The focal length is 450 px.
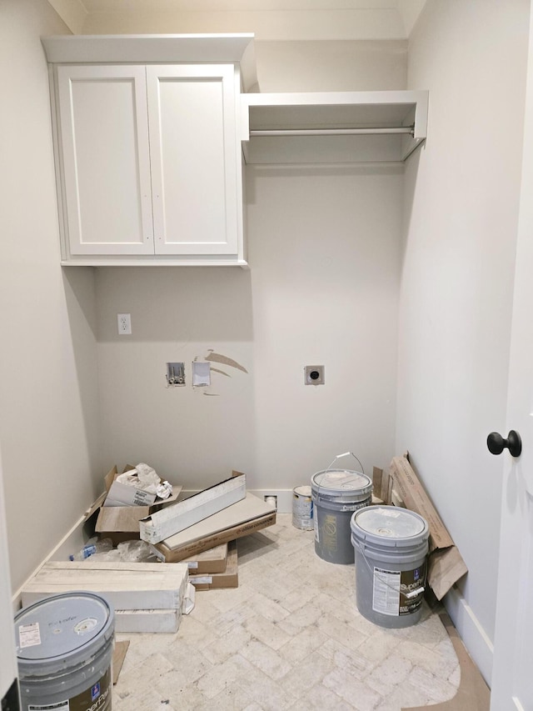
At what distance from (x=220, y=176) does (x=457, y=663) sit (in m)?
2.33

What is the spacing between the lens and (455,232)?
73.0 inches

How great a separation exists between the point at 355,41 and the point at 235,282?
59.4 inches

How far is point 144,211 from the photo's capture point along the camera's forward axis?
2264 mm

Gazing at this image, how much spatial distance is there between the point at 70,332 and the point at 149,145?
41.0 inches

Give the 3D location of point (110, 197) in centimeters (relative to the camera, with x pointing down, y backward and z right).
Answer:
(-79, -226, -78)

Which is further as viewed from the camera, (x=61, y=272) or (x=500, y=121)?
(x=61, y=272)

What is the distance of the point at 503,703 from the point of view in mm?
1178

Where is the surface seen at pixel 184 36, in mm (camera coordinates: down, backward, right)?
(-1461, -2066, -376)

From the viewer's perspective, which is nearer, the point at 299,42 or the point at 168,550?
the point at 168,550

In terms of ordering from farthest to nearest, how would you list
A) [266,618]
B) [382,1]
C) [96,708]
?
[382,1] > [266,618] > [96,708]

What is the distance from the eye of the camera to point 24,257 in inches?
76.5

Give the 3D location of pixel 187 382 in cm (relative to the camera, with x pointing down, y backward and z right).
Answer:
(17, -283, -49)

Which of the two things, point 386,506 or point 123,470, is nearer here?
point 386,506

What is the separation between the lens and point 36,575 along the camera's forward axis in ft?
6.45

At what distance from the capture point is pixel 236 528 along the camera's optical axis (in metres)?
2.33

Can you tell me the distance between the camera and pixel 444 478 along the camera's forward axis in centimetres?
201

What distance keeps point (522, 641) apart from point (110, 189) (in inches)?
93.5

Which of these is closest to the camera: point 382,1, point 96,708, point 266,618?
point 96,708

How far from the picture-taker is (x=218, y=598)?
2104 millimetres

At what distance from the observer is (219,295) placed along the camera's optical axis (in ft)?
9.10

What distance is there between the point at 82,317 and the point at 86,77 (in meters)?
1.20

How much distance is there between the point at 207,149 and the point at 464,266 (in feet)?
4.43
